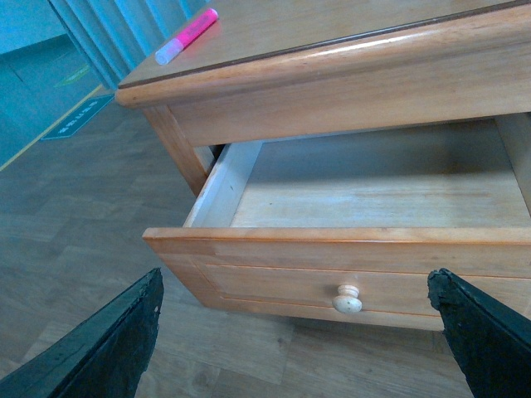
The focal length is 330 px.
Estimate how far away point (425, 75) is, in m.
0.264
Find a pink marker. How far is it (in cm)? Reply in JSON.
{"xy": [207, 18], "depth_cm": 40.1}
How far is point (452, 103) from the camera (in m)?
0.276
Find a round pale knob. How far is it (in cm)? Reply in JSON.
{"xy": [347, 303], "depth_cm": 27.0}
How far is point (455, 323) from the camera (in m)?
0.089
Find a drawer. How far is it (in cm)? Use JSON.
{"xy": [294, 220], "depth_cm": 40.9}
